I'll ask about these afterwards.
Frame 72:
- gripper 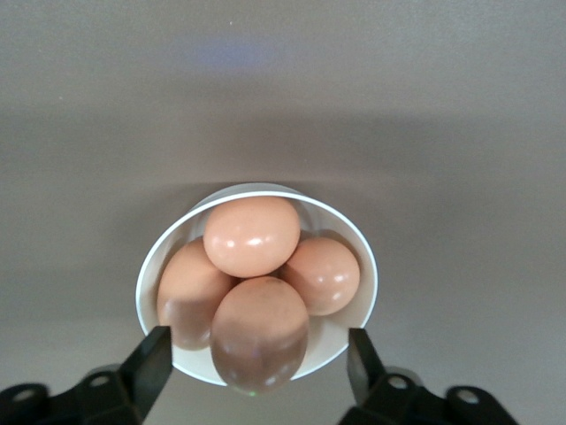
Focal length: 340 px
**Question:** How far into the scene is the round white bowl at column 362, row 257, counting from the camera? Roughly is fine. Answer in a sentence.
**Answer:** It's roughly 18 cm from the lens.

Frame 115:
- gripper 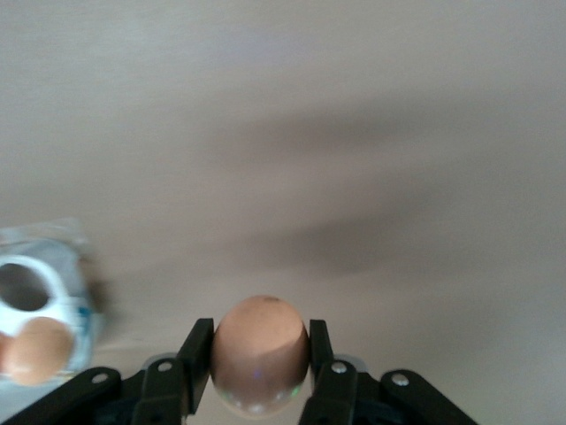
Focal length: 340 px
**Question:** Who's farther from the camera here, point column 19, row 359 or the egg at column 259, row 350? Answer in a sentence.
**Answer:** Point column 19, row 359, it's more distant.

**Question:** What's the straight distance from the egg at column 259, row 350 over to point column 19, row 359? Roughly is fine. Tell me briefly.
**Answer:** Looks like 19 cm.

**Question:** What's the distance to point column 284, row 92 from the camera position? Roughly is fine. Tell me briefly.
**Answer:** 23 cm, roughly.

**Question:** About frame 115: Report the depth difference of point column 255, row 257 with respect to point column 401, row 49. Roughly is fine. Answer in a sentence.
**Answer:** It's 5 cm farther away.

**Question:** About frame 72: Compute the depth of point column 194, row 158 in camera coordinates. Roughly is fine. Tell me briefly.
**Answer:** Maybe 18 cm.

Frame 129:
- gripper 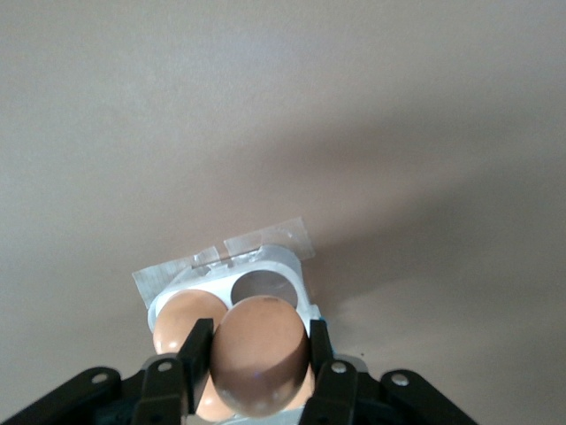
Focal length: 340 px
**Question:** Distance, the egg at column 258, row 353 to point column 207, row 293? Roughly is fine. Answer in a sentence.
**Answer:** They're about 8 cm apart.

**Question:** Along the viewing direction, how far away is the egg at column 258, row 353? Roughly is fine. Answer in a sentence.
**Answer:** The egg at column 258, row 353 sits about 14 cm away.

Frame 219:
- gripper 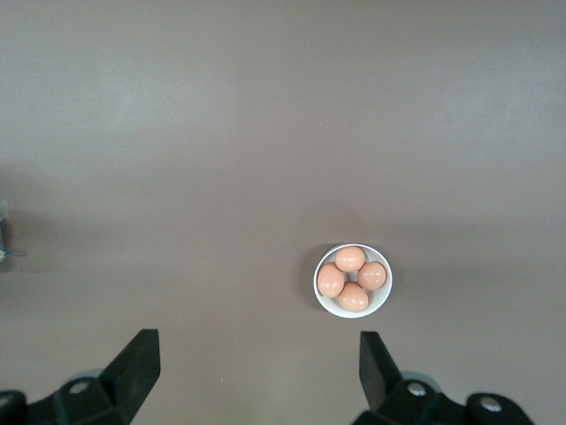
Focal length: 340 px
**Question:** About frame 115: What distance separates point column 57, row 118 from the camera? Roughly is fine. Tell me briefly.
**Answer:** Close to 23 cm.

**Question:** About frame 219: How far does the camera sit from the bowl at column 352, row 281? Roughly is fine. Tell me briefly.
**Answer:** 54 cm.

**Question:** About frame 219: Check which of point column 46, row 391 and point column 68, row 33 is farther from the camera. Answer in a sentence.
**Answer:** Point column 46, row 391 is further.

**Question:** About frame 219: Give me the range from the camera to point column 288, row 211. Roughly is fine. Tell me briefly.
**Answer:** Looks like 55 cm.

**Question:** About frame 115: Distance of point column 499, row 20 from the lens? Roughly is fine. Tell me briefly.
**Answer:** Approximately 23 cm.

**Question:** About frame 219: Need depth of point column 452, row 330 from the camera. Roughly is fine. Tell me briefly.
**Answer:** Roughly 58 cm from the viewpoint.

